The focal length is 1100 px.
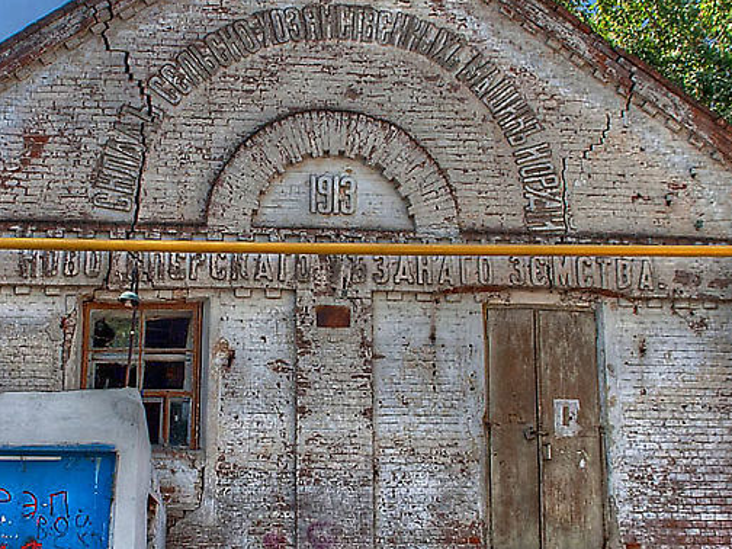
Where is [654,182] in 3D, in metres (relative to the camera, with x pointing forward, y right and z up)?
(10.41, 2.66, 0.85)

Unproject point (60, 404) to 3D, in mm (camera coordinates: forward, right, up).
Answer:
(7051, -1981, -842)

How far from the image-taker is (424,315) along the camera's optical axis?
9.77m

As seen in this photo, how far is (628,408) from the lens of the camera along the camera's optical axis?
985 centimetres

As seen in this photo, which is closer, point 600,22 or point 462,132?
point 462,132

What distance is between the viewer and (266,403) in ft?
30.8

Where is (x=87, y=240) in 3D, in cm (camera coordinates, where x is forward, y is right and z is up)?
(892, -227, 28)

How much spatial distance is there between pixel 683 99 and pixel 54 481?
6.78m

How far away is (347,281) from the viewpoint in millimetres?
9686

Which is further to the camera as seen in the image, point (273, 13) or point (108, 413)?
point (273, 13)

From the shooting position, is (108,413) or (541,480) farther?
(541,480)

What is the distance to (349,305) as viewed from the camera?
965 centimetres

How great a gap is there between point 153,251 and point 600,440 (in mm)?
4235

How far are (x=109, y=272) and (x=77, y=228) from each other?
49 centimetres

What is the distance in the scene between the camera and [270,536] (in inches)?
358

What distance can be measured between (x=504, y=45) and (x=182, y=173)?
328 centimetres

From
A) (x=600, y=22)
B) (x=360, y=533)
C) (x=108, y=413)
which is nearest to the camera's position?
(x=108, y=413)

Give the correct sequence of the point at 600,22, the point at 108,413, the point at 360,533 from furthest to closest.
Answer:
the point at 600,22 > the point at 360,533 > the point at 108,413

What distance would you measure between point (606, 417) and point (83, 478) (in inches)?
190

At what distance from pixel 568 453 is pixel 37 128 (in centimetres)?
552

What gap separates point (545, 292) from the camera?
10004 mm

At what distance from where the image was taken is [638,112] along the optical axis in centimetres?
1055

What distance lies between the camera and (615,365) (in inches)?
390
